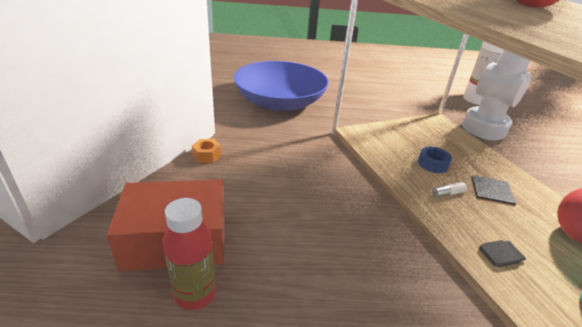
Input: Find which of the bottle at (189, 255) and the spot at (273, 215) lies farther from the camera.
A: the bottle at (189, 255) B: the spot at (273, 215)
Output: B: the spot at (273, 215)
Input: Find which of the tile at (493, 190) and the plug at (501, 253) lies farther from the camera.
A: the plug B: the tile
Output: B: the tile
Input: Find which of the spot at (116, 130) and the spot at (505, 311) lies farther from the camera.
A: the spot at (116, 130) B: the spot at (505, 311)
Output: A: the spot at (116, 130)
